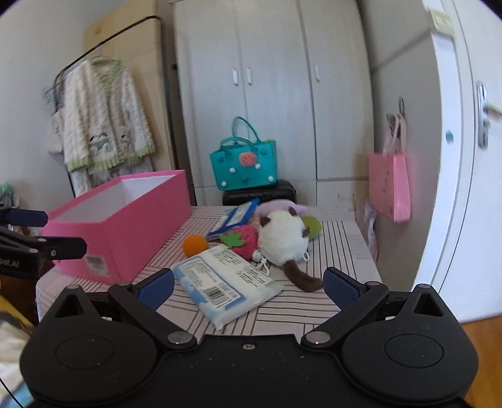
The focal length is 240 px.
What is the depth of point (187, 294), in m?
0.28
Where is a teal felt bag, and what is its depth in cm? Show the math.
Pixel: (244, 163)
Edge pixels: (210, 156), (275, 147)
Size in the image = √((275 − 210)² + (156 − 147)²) = 66 px
Real size ≈ 31.2 cm
Depth = focal length × real size ÷ size in the image = 240 × 31.2 ÷ 66 = 113.5 cm
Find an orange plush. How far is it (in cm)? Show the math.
Pixel: (196, 244)
Edge pixels: (183, 249), (206, 239)
Size in the image = √((206 − 183)² + (249 − 239)²) = 25 px
Real size ≈ 4.1 cm
Depth = focal length × real size ÷ size in the image = 240 × 4.1 ÷ 25 = 39.4 cm
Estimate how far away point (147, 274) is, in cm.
34.0
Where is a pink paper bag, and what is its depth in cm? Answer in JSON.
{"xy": [389, 186], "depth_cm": 82.8}
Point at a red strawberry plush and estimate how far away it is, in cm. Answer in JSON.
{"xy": [241, 240], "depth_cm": 35.0}
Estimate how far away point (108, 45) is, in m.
1.09
